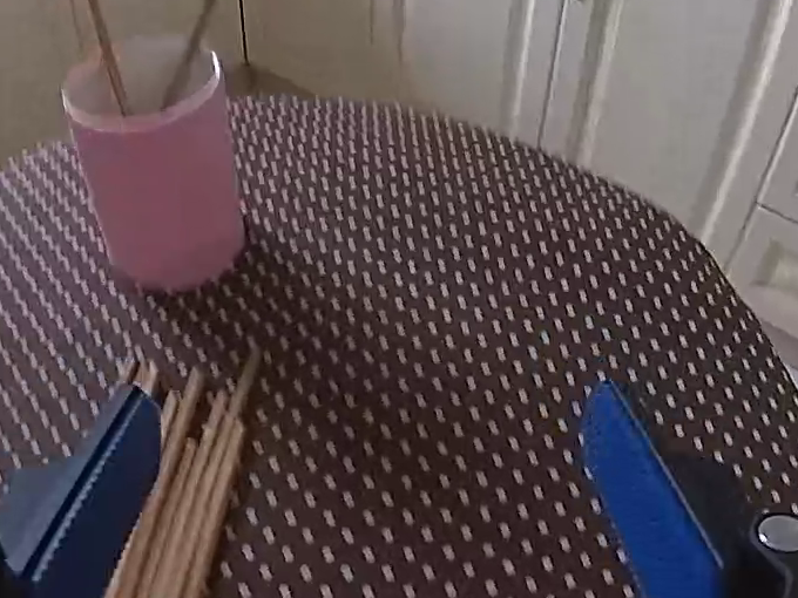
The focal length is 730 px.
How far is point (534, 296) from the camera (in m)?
0.37
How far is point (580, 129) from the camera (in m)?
1.21
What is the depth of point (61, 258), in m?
0.39
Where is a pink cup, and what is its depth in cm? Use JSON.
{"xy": [162, 196], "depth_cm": 33.0}
